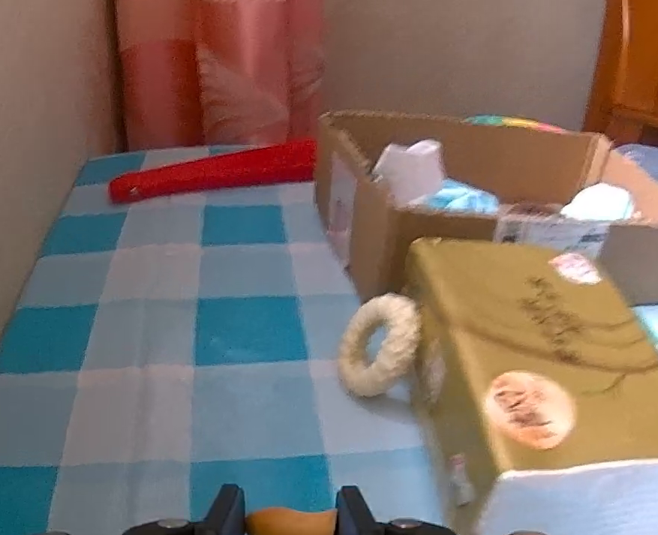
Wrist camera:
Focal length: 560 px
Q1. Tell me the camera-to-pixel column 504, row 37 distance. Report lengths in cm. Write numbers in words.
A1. one hundred thirteen centimetres

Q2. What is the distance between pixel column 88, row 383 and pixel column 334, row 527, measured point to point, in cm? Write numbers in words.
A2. sixteen centimetres

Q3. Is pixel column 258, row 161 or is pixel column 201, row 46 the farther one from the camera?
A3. pixel column 201, row 46

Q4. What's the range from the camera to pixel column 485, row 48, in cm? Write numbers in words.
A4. one hundred fourteen centimetres

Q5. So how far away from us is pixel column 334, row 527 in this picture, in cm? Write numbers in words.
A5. thirteen centimetres

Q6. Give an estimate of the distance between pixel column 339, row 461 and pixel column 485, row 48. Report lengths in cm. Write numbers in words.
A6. one hundred fourteen centimetres

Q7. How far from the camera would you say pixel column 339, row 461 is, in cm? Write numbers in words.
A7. twenty-one centimetres

